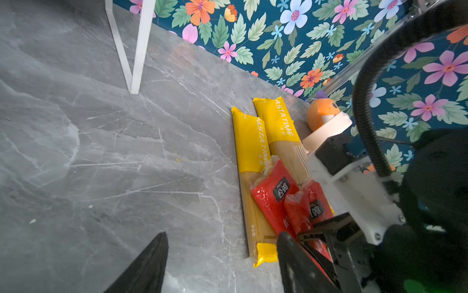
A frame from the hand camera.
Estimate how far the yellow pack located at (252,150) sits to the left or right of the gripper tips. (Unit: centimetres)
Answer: To line the gripper up with the yellow pack located at (252,150), it needs to move 5.7 centimetres to the right.
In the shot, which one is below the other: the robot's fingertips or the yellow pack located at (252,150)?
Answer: In the shot, the robot's fingertips are below the yellow pack located at (252,150).
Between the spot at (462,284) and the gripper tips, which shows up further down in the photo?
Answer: In the photo, the spot at (462,284) appears further down.
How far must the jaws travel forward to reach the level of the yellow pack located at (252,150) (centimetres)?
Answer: Along where the gripper points, the separation between its tips and the yellow pack located at (252,150) is 21.8 centimetres.
